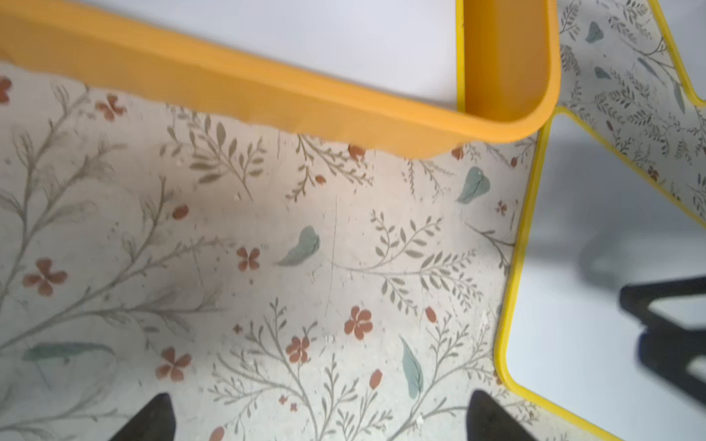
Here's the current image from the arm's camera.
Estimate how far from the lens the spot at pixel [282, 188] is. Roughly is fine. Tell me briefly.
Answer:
Approximately 18 centimetres.
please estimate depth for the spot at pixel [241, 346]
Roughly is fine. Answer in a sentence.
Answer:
The camera is 16 centimetres from the spot at pixel [241, 346].
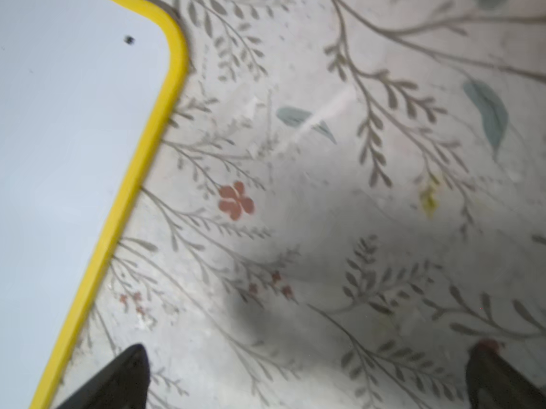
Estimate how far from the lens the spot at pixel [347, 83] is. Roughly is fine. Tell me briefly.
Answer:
Approximately 11 centimetres.
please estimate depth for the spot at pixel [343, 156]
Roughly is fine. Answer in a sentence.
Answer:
The camera is 12 centimetres from the spot at pixel [343, 156].
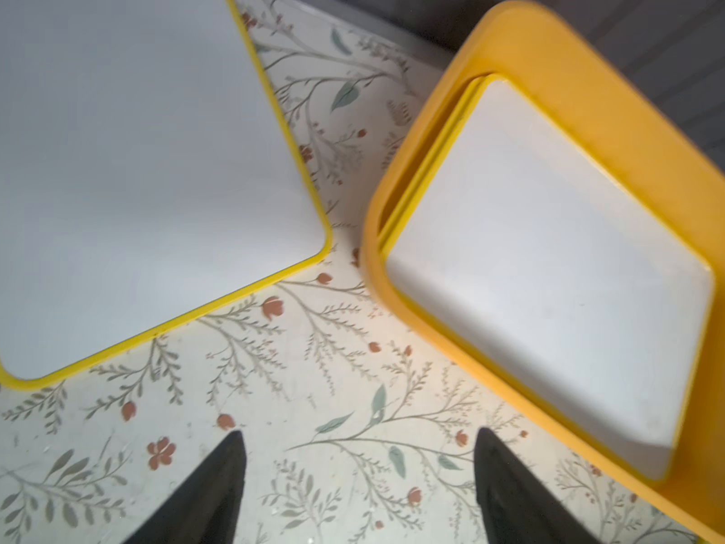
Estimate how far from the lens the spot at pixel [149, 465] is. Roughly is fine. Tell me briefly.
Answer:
Approximately 18 centimetres.
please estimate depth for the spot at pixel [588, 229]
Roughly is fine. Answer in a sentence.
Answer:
The camera is 27 centimetres from the spot at pixel [588, 229].
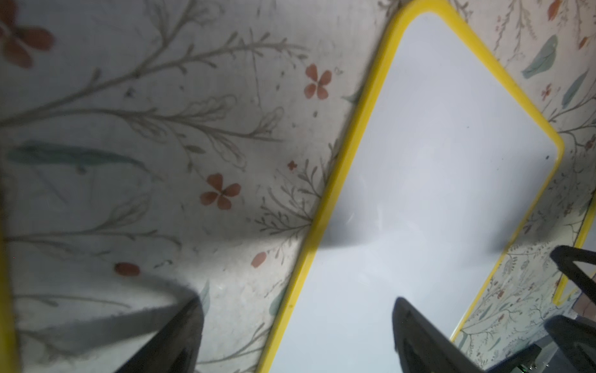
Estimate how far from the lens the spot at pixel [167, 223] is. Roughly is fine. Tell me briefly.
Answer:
Approximately 8 centimetres.
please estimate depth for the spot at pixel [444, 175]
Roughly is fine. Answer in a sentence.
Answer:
The camera is 13 centimetres from the spot at pixel [444, 175].
